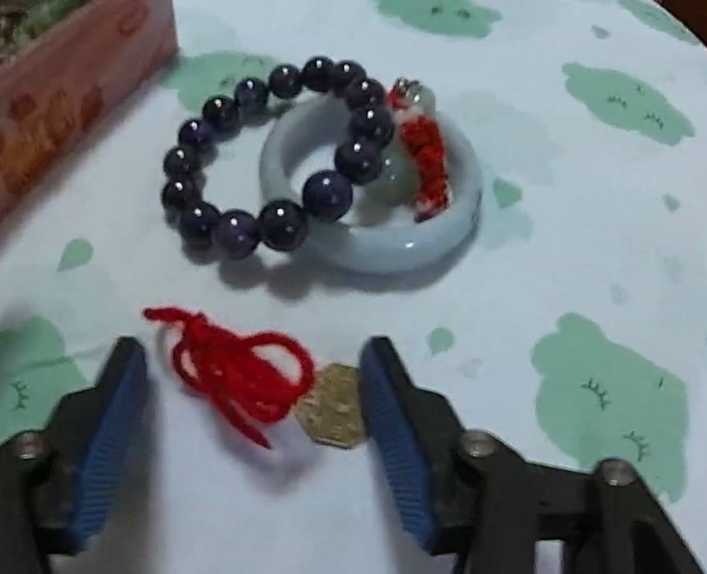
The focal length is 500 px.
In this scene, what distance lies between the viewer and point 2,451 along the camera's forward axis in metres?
0.066

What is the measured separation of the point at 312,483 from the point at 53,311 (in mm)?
87

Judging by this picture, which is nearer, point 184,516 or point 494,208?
point 184,516

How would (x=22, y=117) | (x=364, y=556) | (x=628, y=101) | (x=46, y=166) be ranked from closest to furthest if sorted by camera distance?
(x=364, y=556) < (x=22, y=117) < (x=46, y=166) < (x=628, y=101)

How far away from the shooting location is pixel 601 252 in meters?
0.155

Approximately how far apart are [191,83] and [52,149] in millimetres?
64

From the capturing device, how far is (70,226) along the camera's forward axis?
0.141m

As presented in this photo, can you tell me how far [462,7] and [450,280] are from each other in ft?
0.531

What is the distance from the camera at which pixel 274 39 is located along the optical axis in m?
0.201

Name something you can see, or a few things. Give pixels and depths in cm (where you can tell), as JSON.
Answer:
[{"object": "round tabletop", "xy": [628, 10], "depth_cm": 24.3}, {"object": "red string", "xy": [239, 359]}, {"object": "long tin box", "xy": [36, 124], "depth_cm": 13.5}, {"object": "gold tag", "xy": [331, 404], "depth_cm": 12.3}, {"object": "pale blue-grey bangle", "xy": [425, 246]}]

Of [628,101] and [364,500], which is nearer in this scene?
[364,500]

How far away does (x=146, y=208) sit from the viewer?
14.8 centimetres

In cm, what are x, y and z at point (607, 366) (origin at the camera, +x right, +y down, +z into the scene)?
(7.6, 2.5, 13.3)

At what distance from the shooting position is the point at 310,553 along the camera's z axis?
10.4cm

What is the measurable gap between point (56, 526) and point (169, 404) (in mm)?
60

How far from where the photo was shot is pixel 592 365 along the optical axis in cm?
13.3

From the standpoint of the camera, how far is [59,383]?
115 mm

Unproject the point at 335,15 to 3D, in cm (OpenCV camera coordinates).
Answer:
(-0.4, -12.8, 21.3)
